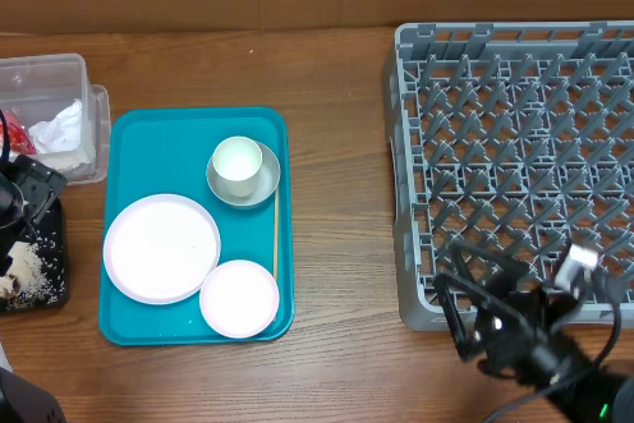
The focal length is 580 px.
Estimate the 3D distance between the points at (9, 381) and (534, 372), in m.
0.43
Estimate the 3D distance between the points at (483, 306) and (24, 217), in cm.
50.2
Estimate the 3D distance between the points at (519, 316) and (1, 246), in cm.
54.5
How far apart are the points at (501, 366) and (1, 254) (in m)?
0.54
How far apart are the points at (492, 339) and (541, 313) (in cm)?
5.8
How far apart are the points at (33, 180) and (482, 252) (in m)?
0.51
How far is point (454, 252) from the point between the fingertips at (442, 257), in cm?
4.8
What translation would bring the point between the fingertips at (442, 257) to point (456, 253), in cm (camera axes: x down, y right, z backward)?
-0.2, 2.6, -4.1
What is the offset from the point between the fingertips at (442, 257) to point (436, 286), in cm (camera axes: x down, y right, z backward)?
2.4, -1.8, 4.3
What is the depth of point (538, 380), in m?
0.52
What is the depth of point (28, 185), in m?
0.68
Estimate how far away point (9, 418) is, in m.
0.41
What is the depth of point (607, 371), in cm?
47.9
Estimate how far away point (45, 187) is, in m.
0.68
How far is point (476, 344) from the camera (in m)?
0.50
